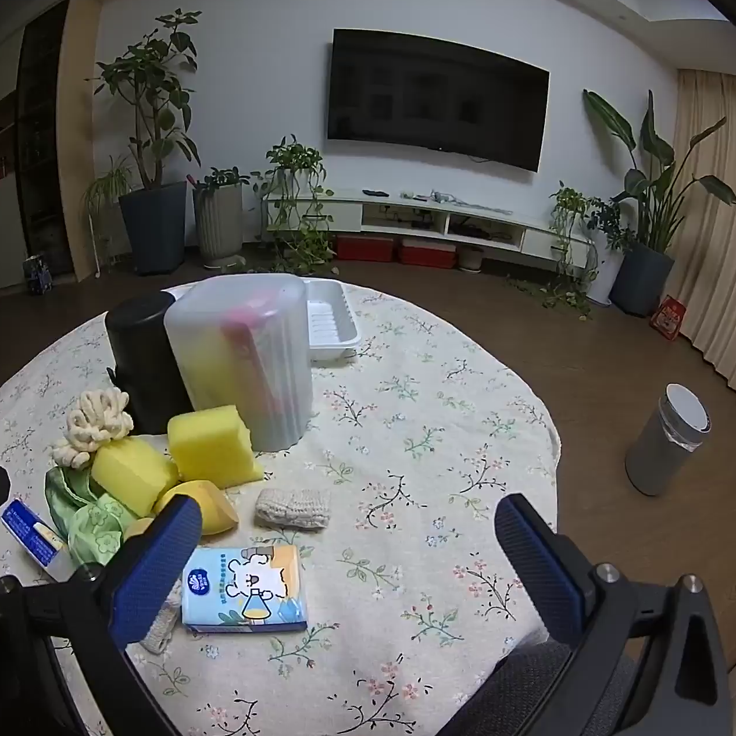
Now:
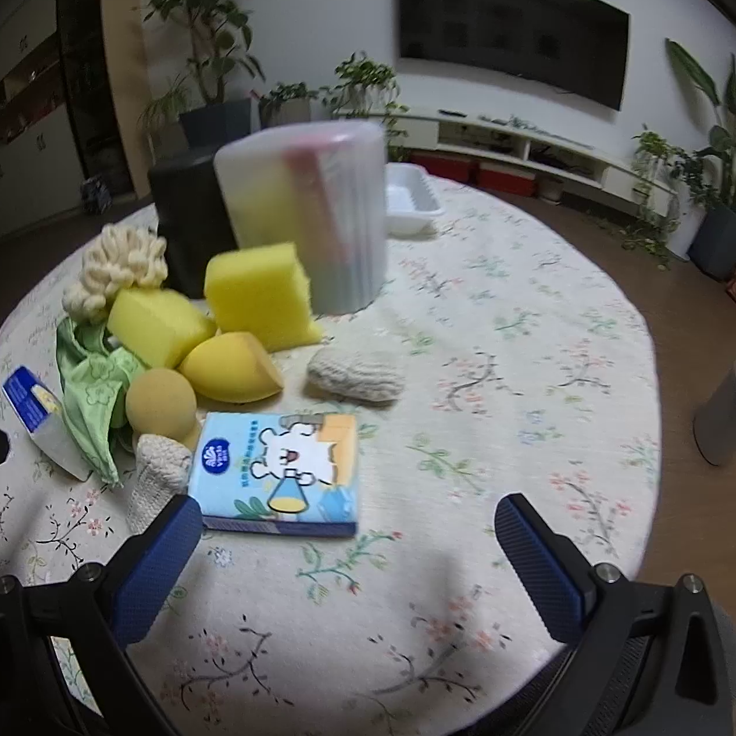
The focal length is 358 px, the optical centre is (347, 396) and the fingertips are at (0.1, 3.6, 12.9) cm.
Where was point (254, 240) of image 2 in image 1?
[202, 396]
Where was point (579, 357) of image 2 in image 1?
[479, 462]
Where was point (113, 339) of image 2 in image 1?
[96, 484]
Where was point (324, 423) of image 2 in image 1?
[274, 553]
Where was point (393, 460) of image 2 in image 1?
[328, 572]
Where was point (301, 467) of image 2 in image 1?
[262, 587]
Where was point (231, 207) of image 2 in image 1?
[180, 364]
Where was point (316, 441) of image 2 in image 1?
[270, 567]
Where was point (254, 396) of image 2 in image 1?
[217, 530]
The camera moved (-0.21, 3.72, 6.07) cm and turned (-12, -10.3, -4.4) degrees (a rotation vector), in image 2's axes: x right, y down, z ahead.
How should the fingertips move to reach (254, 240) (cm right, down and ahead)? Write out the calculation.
In image 1: (202, 396)
Lens distortion: too large to triangulate
Depth by eye ~ 21.8 cm
Right of the camera ~ -6.2 cm
Down from the camera ~ -10.4 cm
Offset = (right, down, depth) - fingertips = (-6.2, -10.4, 21.8) - (0.1, 3.6, 12.9) = (-6.3, -14.0, 8.9) cm
Would closing now pinch that exact spot? no
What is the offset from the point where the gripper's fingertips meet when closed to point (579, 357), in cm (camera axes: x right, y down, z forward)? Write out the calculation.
In image 1: (479, 462)
Lens distortion: too large to triangulate
Depth by eye ~ 21.7 cm
Right of the camera ~ 16.8 cm
Down from the camera ~ -2.8 cm
Offset = (right, down, depth) - fingertips = (16.8, -2.8, 21.7) - (0.1, 3.6, 12.9) = (16.7, -6.4, 8.8) cm
Would closing now pinch that exact spot? no
